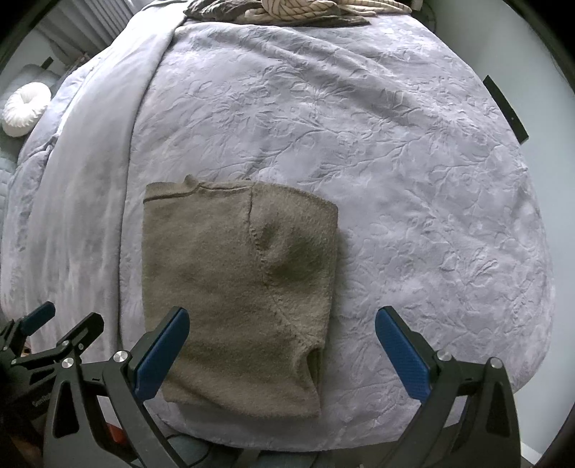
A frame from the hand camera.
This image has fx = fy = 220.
| camera-to-point <161, 106> distance | 12.7 inches |
| point <320, 259> distance to camera | 8.4 inches |
| point <381, 129> distance from point <324, 220> | 6.6 inches |
| Distance (point <354, 122>, point <422, 148>) | 4.1 inches |
| viewer distance to point <354, 122> | 10.2 inches |
| camera-to-point <381, 129> distance | 9.9 inches |
| depth of point <422, 148> | 9.5 inches |
| point <324, 220> observed depth | 8.7 inches |
